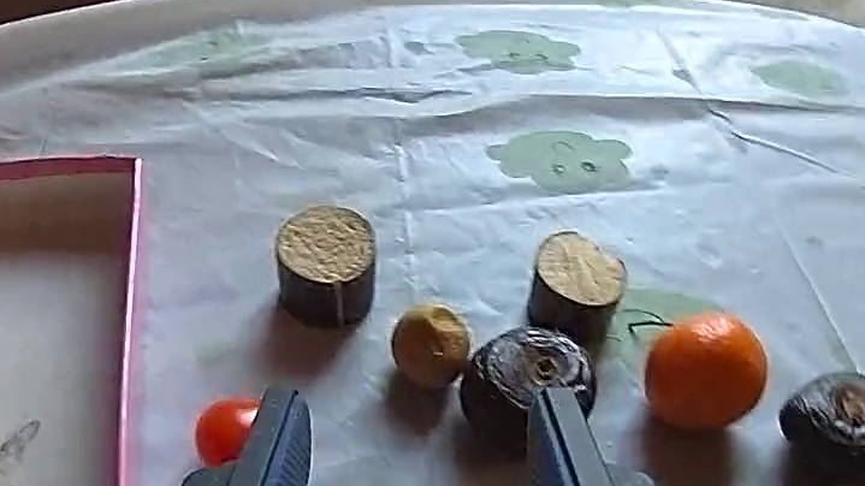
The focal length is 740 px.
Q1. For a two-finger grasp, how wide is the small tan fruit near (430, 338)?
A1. Somewhere near 2.5 centimetres.

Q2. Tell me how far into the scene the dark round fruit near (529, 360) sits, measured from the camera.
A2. Estimated at 22.4 centimetres.

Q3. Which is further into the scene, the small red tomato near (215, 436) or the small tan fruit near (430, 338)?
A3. The more distant is the small tan fruit.

